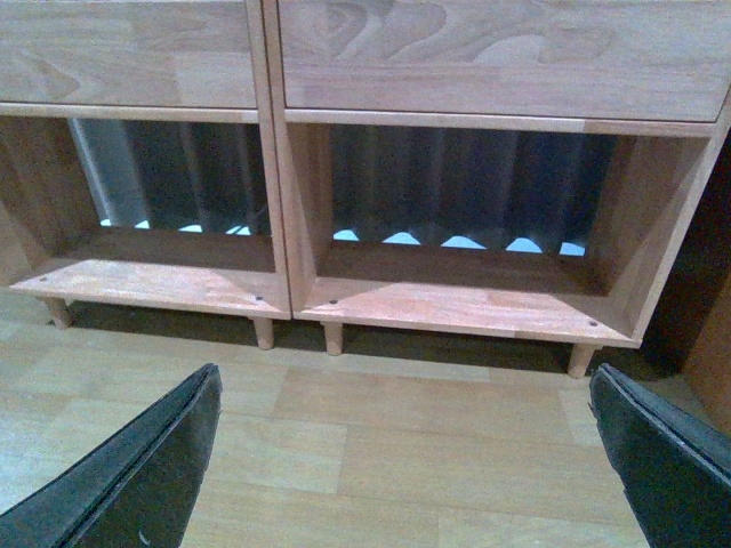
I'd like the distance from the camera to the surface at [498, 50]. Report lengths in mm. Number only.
538

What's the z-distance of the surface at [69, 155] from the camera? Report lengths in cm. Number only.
94.8

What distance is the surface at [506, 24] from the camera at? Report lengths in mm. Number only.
522

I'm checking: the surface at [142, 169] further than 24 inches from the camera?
yes

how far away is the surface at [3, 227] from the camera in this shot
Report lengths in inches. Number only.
33.1

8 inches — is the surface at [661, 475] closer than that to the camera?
yes

